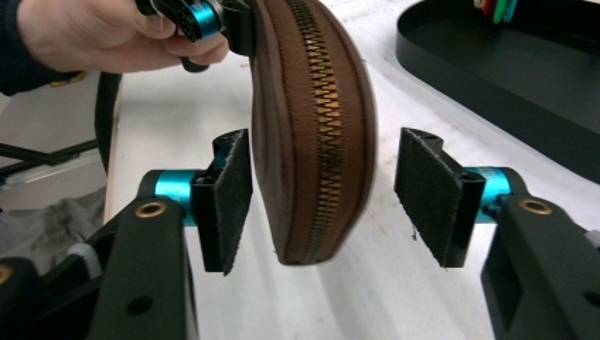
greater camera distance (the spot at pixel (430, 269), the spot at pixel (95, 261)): the spot at pixel (430, 269)
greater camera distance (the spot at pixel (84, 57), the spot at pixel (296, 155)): the spot at pixel (84, 57)
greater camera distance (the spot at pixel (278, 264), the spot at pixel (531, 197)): the spot at pixel (278, 264)
